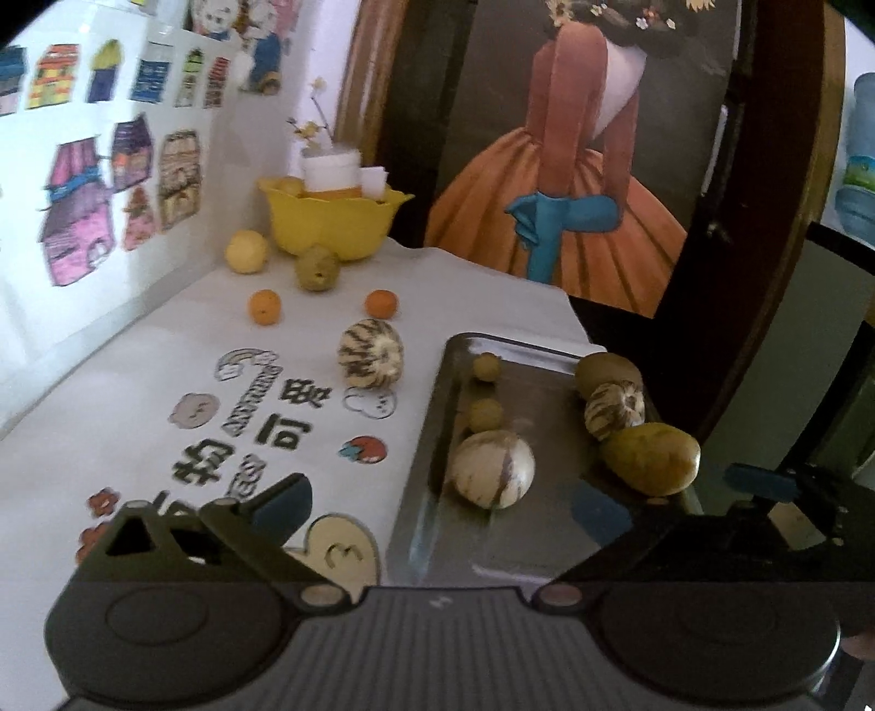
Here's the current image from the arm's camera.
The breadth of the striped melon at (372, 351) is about 0.049 meters.
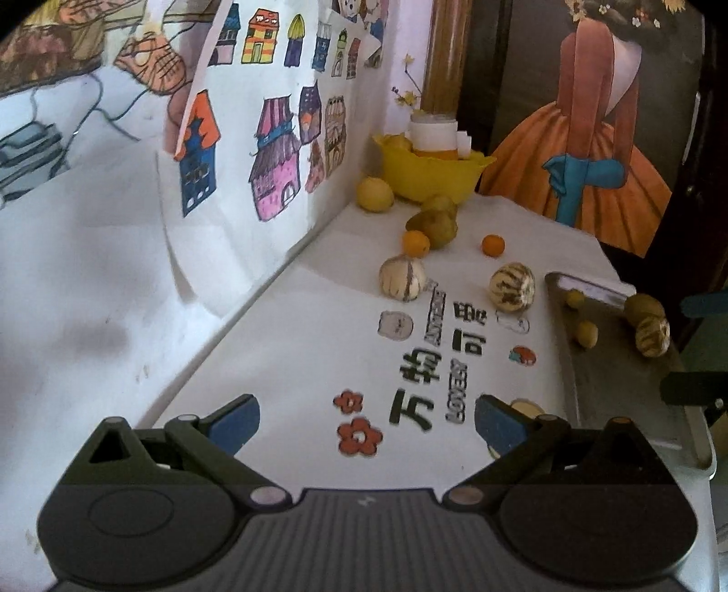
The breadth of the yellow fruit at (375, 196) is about 0.057 meters.
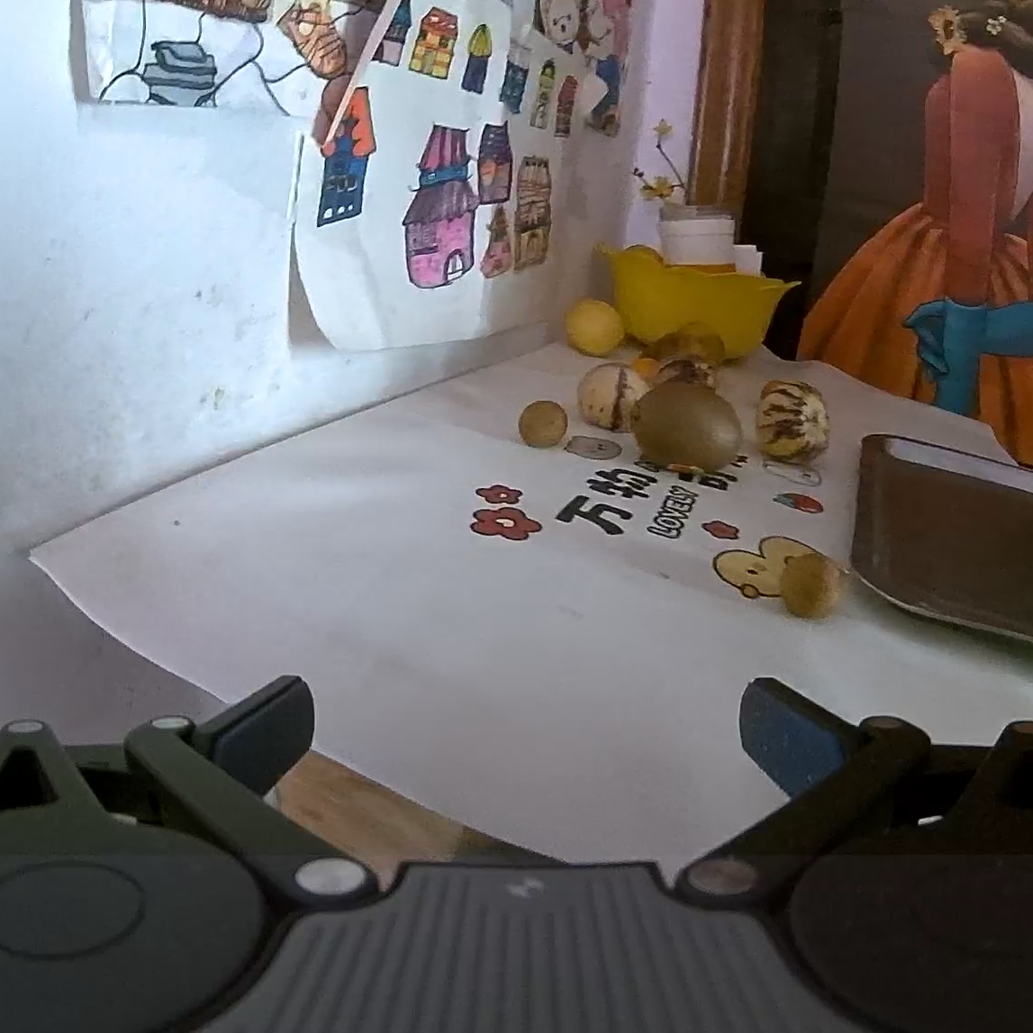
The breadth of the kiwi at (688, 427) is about 0.064 meters.
